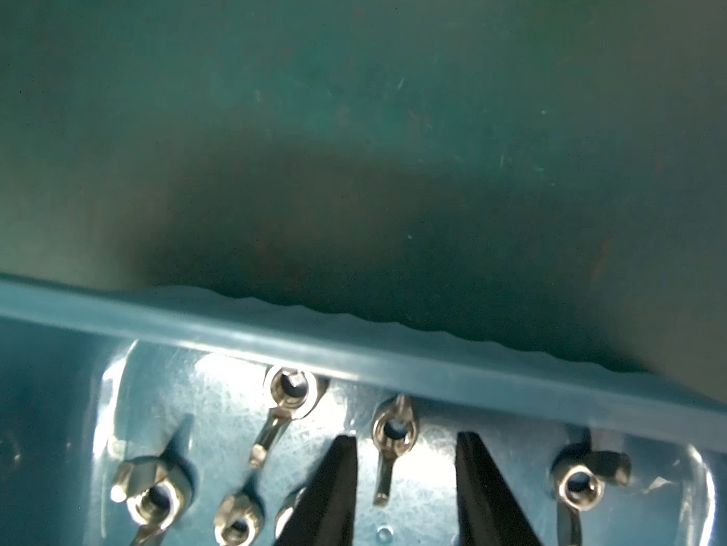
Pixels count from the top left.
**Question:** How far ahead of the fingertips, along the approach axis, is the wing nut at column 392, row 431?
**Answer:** 2.5 cm along the approach axis.

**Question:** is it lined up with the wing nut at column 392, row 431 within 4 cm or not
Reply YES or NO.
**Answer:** YES

